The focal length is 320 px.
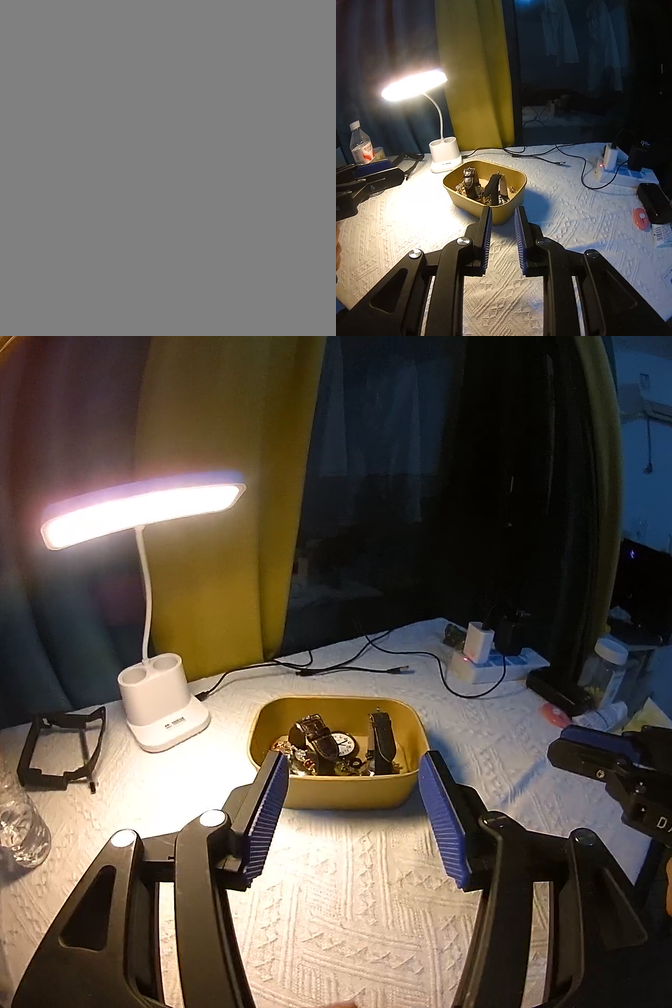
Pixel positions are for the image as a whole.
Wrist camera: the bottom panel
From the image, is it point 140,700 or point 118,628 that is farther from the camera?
point 118,628

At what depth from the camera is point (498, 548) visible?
895 millimetres

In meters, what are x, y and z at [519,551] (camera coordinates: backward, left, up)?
(-0.873, -0.599, 0.400)

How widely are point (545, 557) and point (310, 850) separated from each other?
103.2 cm

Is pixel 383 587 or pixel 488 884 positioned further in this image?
pixel 383 587

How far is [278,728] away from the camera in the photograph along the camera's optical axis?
0.35 metres

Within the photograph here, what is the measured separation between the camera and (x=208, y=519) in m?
0.34

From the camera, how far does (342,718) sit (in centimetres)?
35.3

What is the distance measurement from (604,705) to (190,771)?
603 millimetres

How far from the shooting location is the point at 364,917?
0.18 meters

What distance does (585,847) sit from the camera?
0.175 feet

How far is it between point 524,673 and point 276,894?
50.1cm

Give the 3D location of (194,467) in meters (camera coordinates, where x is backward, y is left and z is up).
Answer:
(-0.294, 0.171, 0.241)

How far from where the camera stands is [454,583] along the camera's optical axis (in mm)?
803

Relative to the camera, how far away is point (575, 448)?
56.6cm

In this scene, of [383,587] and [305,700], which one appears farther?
[383,587]

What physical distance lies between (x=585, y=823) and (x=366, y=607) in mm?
525
